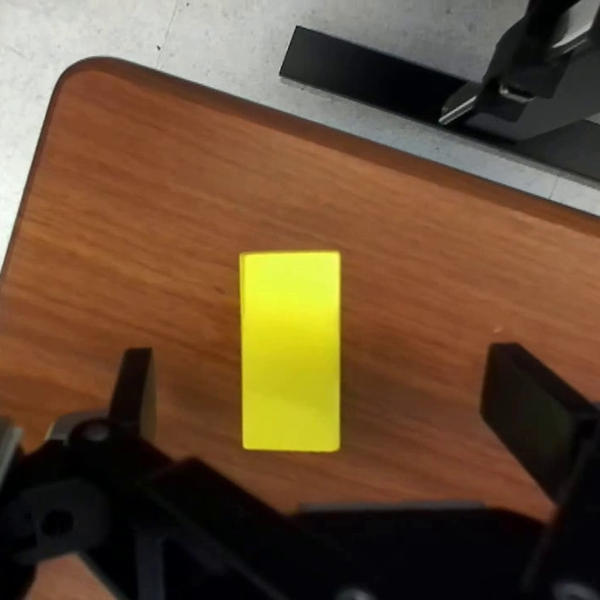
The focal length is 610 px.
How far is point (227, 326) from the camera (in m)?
0.197
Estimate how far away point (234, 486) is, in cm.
9.2
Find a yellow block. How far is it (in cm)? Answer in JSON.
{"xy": [290, 280], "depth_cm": 17.5}
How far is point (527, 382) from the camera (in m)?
0.139
